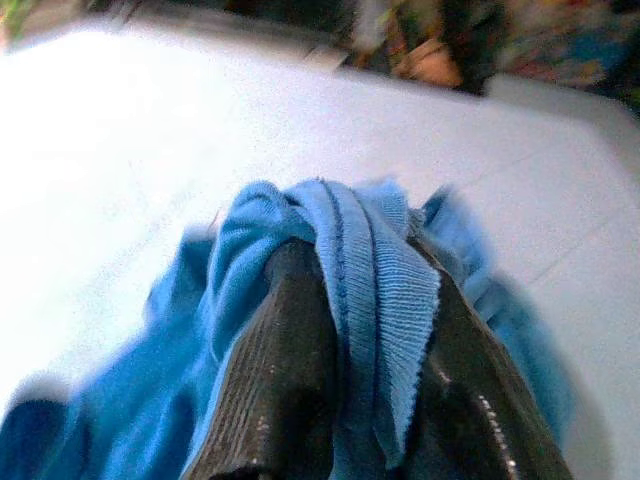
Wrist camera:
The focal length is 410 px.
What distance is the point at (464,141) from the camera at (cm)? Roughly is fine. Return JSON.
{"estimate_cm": 53}
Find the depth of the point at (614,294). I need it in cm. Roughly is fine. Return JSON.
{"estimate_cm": 34}
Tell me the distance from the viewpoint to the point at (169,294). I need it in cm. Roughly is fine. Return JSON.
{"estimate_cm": 24}
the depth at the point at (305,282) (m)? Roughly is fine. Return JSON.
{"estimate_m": 0.07}
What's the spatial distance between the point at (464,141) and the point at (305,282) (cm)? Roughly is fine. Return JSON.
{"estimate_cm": 52}
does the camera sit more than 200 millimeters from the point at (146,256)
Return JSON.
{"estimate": true}
